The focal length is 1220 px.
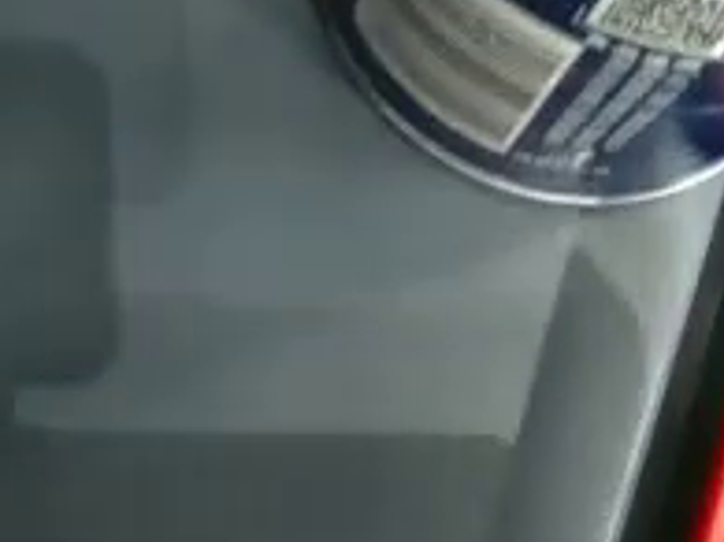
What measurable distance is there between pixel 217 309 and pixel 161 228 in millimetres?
13

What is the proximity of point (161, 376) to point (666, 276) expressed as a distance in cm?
6.5

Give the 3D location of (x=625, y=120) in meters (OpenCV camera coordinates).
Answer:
(0.027, -0.016, 0.131)

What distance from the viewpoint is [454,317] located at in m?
0.155

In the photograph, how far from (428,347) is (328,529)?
2.6cm

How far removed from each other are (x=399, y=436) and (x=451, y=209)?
30 mm

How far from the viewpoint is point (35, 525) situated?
0.473ft

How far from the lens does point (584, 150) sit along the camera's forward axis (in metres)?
0.141

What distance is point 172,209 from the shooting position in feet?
0.505

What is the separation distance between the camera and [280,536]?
147 mm

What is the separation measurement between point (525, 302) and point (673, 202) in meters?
0.024

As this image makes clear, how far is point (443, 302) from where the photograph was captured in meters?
0.156

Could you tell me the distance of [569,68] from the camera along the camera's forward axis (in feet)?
0.400

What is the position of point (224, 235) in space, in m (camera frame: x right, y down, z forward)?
(-0.018, -0.004, 0.154)

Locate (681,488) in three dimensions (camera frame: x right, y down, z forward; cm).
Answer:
(3.9, 2.7, 15.7)

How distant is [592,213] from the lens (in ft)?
0.526

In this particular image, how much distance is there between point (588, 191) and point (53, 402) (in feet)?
0.234

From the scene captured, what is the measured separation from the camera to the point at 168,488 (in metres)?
0.147
